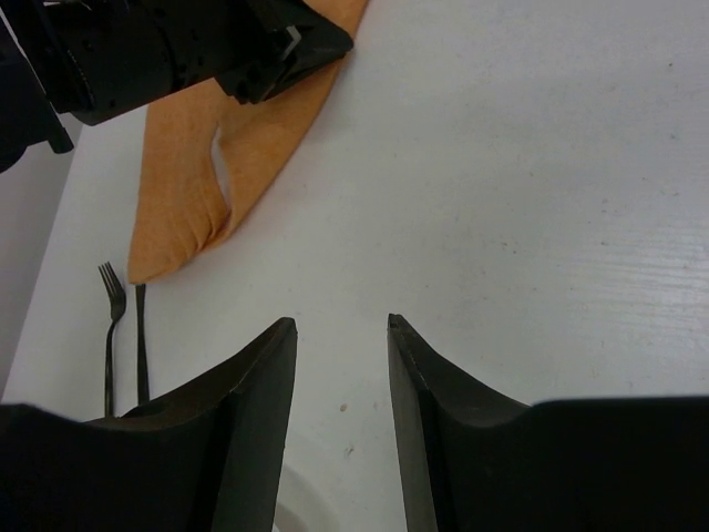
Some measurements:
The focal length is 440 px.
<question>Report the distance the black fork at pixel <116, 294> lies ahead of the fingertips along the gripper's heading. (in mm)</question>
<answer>193 millimeters from the fingertips.</answer>
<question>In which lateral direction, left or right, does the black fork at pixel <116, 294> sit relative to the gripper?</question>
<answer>Left, as far as I can tell.</answer>
